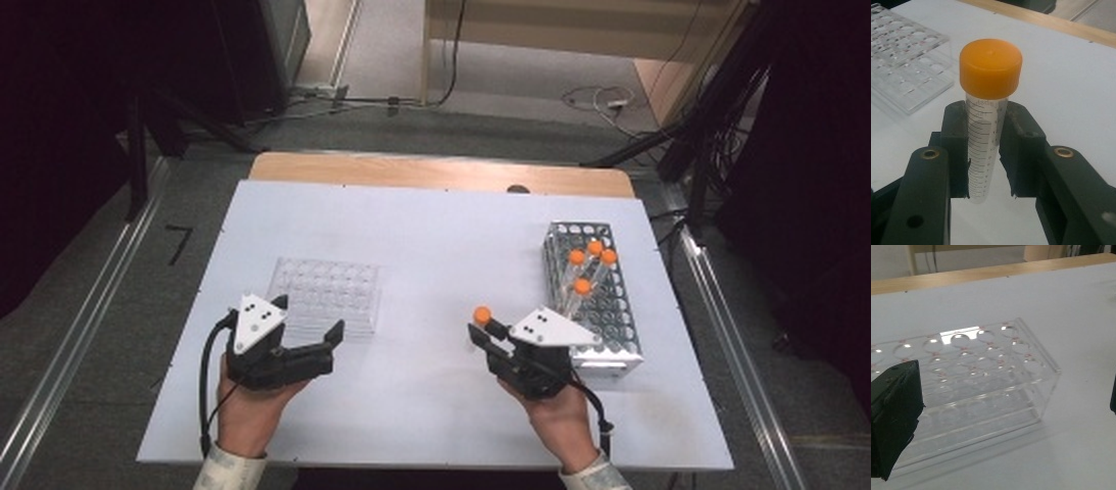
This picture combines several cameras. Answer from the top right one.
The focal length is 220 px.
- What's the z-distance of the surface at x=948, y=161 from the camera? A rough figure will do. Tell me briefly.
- The depth is 3 inches.
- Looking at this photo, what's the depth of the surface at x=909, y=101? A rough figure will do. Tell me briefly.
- 11 inches or so.
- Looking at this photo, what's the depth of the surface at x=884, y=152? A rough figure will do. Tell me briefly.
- That's 9 inches.
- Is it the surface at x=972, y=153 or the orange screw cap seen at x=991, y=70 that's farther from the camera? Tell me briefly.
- My answer is the surface at x=972, y=153.
